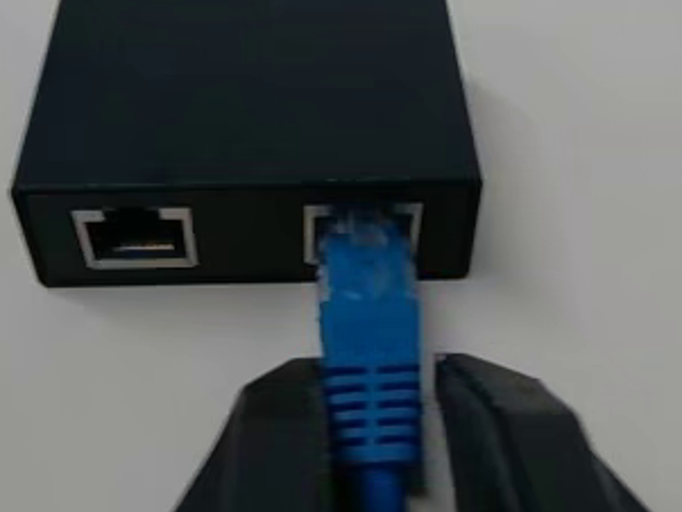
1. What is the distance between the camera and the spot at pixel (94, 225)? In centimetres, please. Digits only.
10.8
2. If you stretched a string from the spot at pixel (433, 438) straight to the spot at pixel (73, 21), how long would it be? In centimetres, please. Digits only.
7.6
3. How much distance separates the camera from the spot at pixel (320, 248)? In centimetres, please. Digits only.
11.0
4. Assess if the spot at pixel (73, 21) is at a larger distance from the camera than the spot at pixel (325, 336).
Yes
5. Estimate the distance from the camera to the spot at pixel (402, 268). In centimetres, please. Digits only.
10.5
